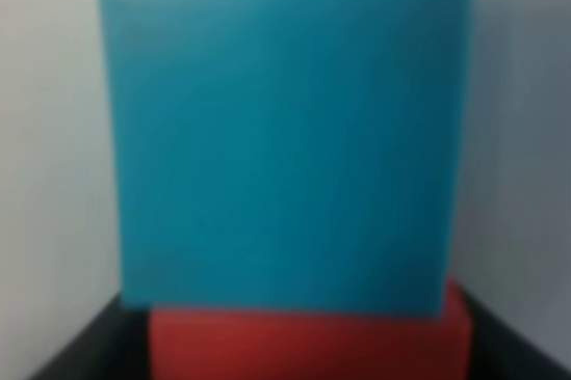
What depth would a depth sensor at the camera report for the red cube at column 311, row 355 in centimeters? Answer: 9.5 centimetres
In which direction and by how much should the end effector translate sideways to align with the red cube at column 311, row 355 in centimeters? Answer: 0.4 centimetres to the right
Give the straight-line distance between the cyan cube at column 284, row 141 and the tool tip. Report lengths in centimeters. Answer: 4.7 centimetres
